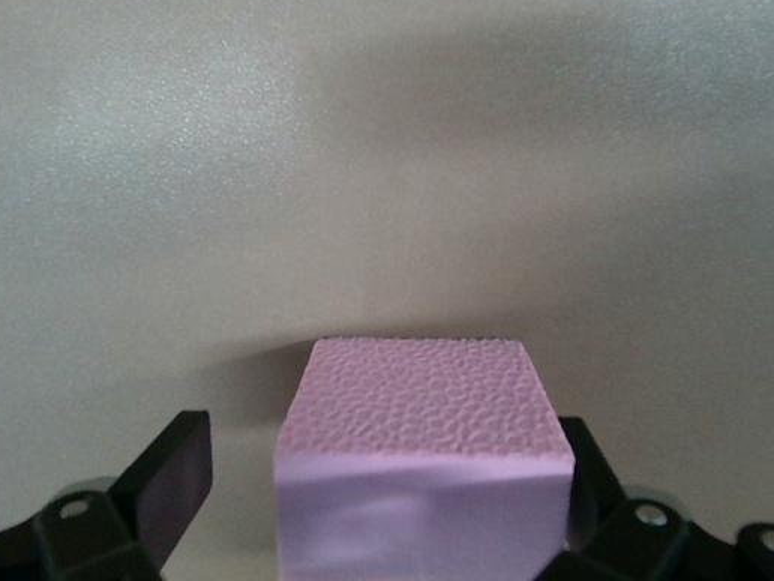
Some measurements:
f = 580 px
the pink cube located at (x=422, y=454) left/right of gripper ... right
